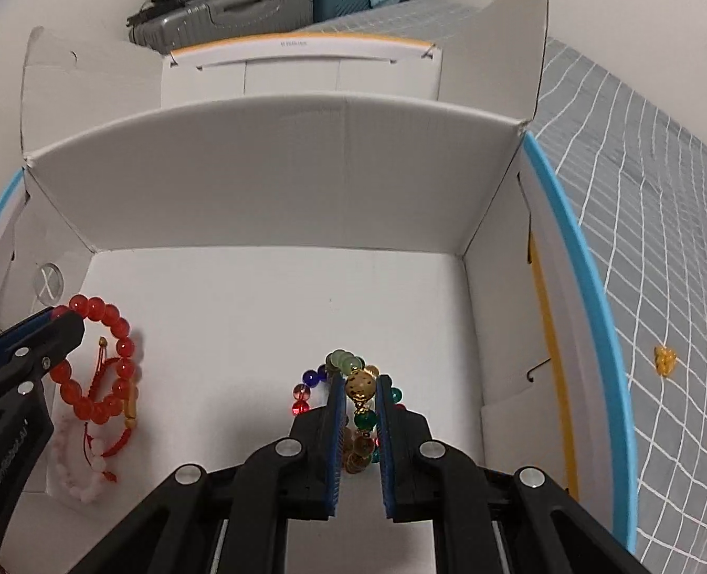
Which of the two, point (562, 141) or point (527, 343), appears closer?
point (527, 343)

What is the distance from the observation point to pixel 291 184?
0.18m

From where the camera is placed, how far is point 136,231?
0.21 metres

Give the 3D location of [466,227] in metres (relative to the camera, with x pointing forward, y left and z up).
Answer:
(0.207, -0.076, 0.041)

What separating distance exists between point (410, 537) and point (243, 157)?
23.2cm

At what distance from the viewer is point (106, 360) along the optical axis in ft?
0.59

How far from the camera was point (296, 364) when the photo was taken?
0.19m

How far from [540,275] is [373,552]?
0.17 m

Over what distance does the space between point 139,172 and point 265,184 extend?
0.280ft

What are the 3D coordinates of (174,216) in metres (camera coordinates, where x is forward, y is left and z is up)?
(0.200, 0.126, 0.051)

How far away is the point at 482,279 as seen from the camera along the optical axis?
19.7 cm

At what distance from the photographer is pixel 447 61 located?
0.930ft

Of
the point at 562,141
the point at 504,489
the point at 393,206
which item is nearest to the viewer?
the point at 504,489

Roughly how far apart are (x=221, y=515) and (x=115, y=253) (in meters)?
0.26

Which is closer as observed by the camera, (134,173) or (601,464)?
(601,464)

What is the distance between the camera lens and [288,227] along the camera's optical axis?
214mm

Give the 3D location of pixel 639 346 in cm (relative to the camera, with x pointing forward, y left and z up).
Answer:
(20.5, -26.0, -4.9)

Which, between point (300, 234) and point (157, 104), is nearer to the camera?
point (300, 234)

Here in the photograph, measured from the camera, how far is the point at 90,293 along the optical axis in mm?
207

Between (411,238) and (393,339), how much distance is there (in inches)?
2.81

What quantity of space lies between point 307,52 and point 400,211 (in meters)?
0.26

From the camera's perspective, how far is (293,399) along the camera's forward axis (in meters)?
0.18

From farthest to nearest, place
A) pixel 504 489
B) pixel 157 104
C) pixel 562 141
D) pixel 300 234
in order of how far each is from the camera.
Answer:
pixel 562 141 > pixel 157 104 > pixel 300 234 > pixel 504 489
